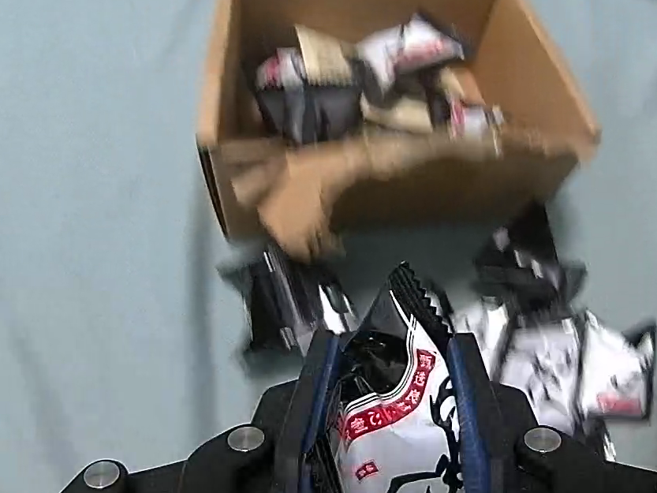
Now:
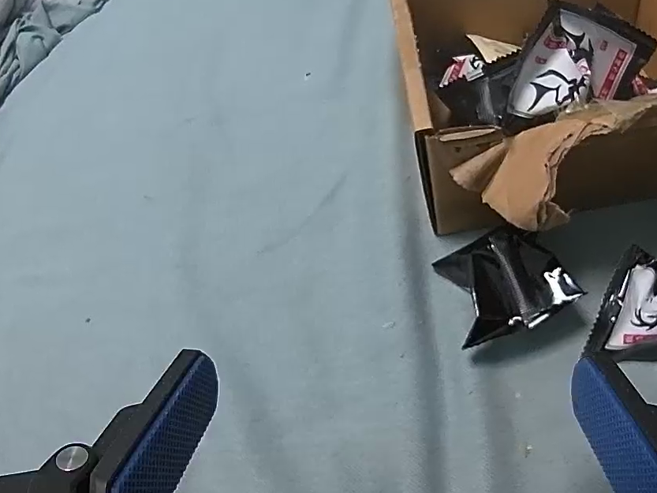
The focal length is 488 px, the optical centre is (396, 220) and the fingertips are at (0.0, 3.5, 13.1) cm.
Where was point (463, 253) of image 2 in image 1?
[244, 265]
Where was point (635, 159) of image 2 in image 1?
[436, 188]
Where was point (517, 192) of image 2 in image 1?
[290, 218]
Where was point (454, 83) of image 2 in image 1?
[270, 88]
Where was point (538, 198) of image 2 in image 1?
[309, 227]
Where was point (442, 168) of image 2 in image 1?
[226, 182]
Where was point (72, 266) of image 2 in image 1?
out of view
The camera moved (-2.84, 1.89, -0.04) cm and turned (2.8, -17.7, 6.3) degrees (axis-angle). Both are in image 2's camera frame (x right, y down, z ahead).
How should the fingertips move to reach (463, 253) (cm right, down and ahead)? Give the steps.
Same point in image 1: (244, 265)
Lens distortion: too large to triangulate
Estimated depth ≈ 21.7 cm
Right of the camera = (x - centre x) * depth / focal length = (463 - 396) * 21.7 / 488 = 3.0 cm
Down from the camera = (y - centre y) * depth / focal length = (253 - 220) * 21.7 / 488 = 1.5 cm
Offset = (right, down, depth) - fingertips = (3.0, 1.5, 21.7) - (0.0, 3.5, 13.1) = (3.0, -2.0, 8.6) cm
Between the fingers? no
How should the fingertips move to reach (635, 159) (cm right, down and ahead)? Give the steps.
Same point in image 1: (436, 188)
Lens distortion: too large to triangulate
Estimated depth ≈ 20.4 cm
Right of the camera ≈ 11.0 cm
Down from the camera ≈ -2.8 cm
Offset = (right, down, depth) - fingertips = (11.0, -2.8, 20.4) - (0.0, 3.5, 13.1) = (11.0, -6.3, 7.3) cm
Between the fingers? no
